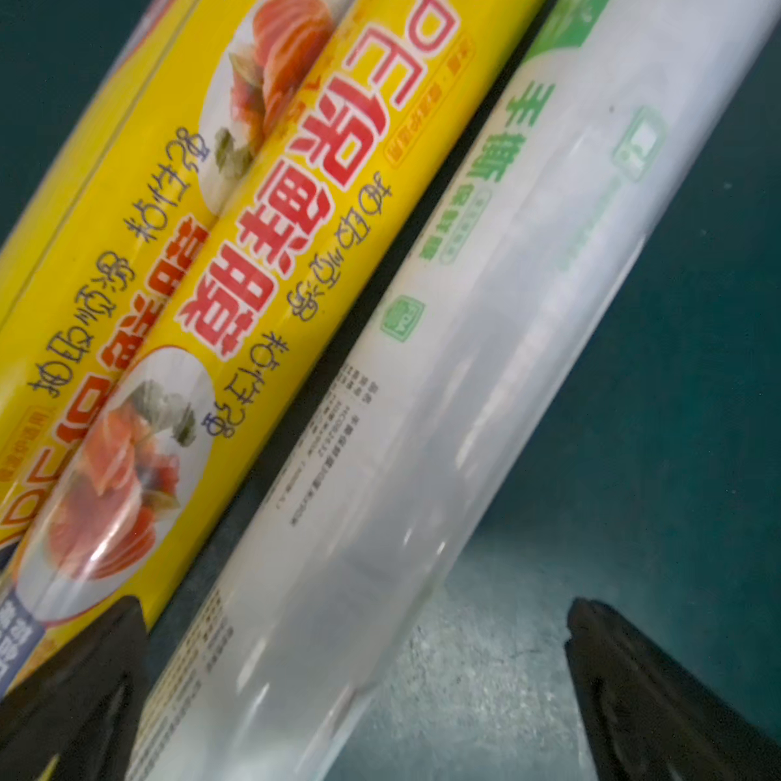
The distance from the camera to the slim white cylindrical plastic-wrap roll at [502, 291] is 0.092 m.
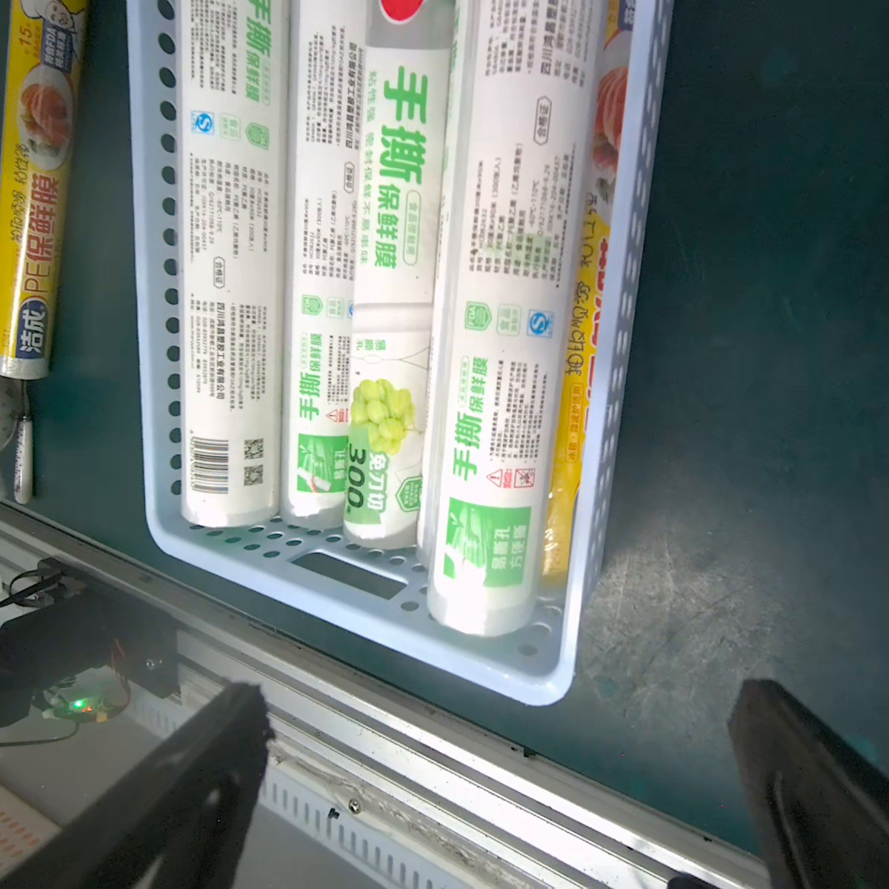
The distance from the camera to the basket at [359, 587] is 0.249 m.
